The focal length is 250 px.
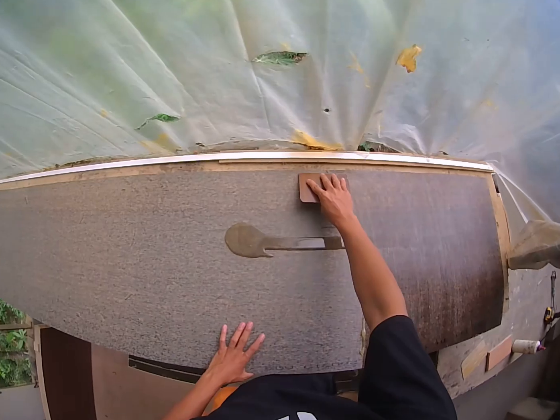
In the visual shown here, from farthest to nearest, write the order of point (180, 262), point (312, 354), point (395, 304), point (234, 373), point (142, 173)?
1. point (142, 173)
2. point (180, 262)
3. point (312, 354)
4. point (234, 373)
5. point (395, 304)

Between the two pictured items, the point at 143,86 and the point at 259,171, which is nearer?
the point at 143,86

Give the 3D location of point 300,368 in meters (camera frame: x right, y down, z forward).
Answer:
(0.064, 0.387, 0.517)

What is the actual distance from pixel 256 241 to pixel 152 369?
123.5cm

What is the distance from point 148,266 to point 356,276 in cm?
52.0

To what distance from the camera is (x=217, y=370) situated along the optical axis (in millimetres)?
455

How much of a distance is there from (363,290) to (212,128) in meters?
0.50

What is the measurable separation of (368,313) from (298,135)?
1.501ft

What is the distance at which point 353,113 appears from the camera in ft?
1.63

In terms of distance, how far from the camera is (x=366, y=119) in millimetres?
512

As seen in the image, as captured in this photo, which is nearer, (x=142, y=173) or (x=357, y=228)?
(x=357, y=228)

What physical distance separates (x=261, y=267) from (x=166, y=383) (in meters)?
1.23

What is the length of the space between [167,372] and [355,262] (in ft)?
4.33

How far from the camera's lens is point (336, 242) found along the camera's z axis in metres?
0.67

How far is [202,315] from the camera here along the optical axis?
0.56 m

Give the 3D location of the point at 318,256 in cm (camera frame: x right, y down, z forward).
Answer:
(9.7, 11.6, 61.1)

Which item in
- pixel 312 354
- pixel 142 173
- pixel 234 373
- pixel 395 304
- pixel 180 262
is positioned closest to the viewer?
pixel 395 304

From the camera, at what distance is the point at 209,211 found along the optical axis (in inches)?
25.29

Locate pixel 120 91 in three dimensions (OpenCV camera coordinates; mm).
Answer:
(-302, -233, 365)

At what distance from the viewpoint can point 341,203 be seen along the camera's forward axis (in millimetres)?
556

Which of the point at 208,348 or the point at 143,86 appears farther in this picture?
the point at 208,348

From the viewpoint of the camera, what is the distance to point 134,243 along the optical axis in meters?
0.61

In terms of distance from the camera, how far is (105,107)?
39.8 cm
